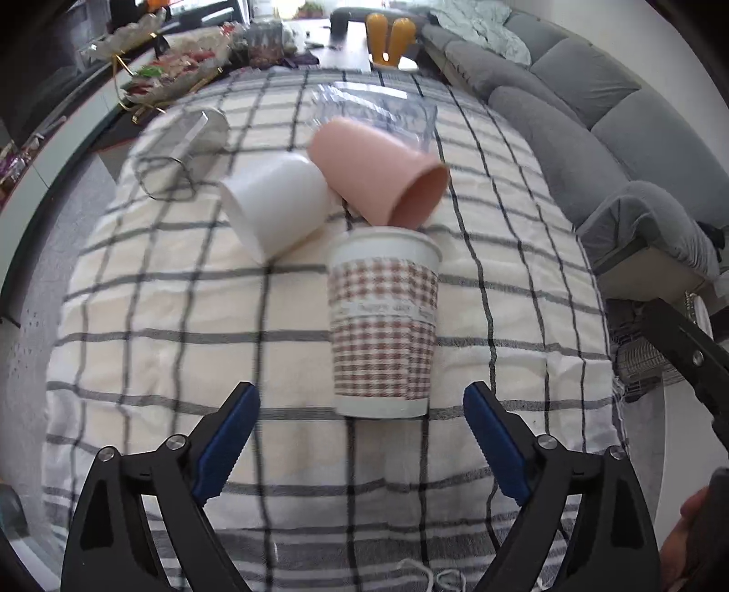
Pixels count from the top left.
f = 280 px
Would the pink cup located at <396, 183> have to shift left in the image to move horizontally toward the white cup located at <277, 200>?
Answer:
yes
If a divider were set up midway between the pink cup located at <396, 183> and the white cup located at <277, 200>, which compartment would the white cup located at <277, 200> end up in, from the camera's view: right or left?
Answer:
left
